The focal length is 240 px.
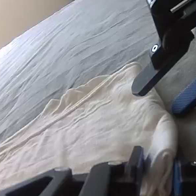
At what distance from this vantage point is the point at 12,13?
2392 mm

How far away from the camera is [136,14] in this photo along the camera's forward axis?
505 mm

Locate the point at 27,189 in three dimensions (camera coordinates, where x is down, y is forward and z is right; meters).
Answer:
(0.033, 0.083, -0.027)

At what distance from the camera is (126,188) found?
0.320 feet

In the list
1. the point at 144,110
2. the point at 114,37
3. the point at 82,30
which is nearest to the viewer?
the point at 144,110

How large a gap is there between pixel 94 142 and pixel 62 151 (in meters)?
0.03

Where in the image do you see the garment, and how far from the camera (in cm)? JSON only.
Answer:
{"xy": [92, 125], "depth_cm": 22.0}

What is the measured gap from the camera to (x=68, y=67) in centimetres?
43.4

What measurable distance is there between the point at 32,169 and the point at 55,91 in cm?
17.8

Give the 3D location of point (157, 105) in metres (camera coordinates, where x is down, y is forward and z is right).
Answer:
(0.006, 0.192, 0.048)

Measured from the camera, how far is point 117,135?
0.627 ft

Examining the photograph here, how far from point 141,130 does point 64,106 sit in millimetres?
112

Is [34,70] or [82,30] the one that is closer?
[34,70]

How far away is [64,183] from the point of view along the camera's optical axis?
0.09m

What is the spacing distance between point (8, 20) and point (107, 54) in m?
2.37

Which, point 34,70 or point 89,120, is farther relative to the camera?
point 34,70

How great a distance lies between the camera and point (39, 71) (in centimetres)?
51.7

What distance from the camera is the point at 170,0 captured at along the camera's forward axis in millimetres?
133
